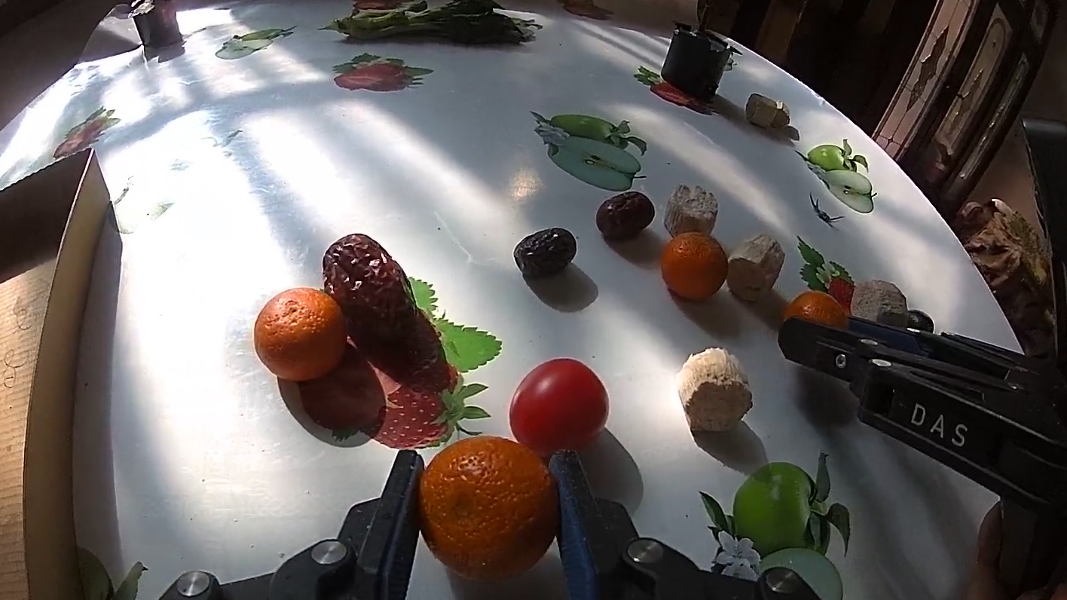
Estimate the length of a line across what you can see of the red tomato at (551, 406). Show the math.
Real size ≈ 3.1 cm
Opposite edges: (509, 415), (608, 395)
Apparent size = √((608 - 509)² + (415 - 395)²) = 101 px
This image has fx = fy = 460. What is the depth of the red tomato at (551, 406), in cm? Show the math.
Distance = focal length × real size / apparent size = 460 × 3.1 / 101 = 14.1 cm
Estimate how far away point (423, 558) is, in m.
0.13
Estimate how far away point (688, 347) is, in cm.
18.3
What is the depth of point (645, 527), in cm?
13.8
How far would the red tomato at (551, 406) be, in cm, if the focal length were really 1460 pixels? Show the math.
Distance = focal length × real size / apparent size = 1460 × 3.1 / 101 = 44.8 cm
